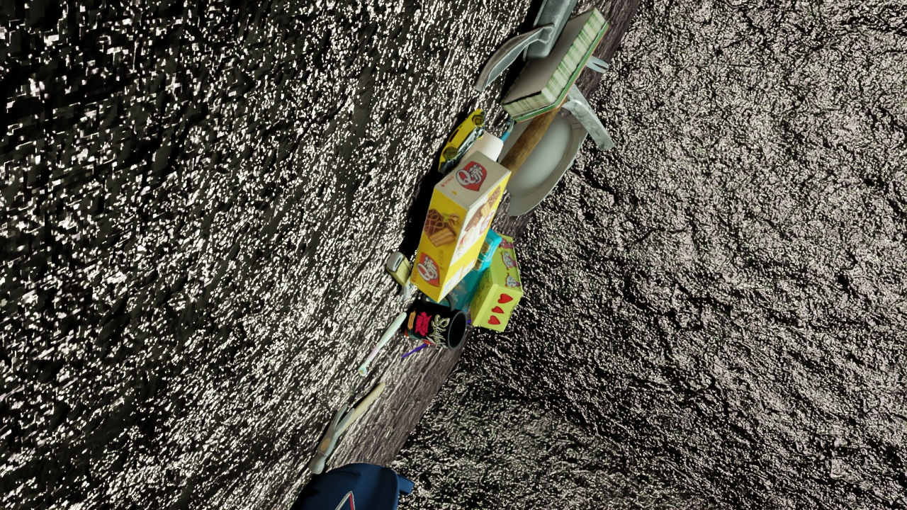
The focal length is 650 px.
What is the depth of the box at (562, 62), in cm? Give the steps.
Edge pixels: (593, 8), (519, 121)
Physical size ≈ 22.6 cm
Size in pixels = √((593 − 519)² + (121 − 8)²) = 135 px
Depth = focal length × physical size / size in pixels = 650 × 22.6 / 135 = 108.8 cm
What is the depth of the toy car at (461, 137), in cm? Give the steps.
Edge pixels: (485, 113), (437, 168)
Physical size ≈ 10.1 cm
Size in pixels = √((485 − 437)² + (168 − 113)²) = 73 px
Depth = focal length × physical size / size in pixels = 650 × 10.1 / 73 = 89.9 cm
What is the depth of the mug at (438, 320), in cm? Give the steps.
Edge pixels: (406, 311), (466, 331)
Physical size ≈ 12.9 cm
Size in pixels = √((466 − 406)² + (331 − 311)²) = 63 px
Depth = focal length × physical size / size in pixels = 650 × 12.9 / 63 = 133.1 cm
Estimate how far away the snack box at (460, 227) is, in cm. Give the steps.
Edge pixels: (484, 155), (426, 295)
Physical size ≈ 22.8 cm
Size in pixels = √((484 − 426)² + (295 − 155)²) = 152 px
Depth = focal length × physical size / size in pixels = 650 × 22.8 / 152 = 97.5 cm
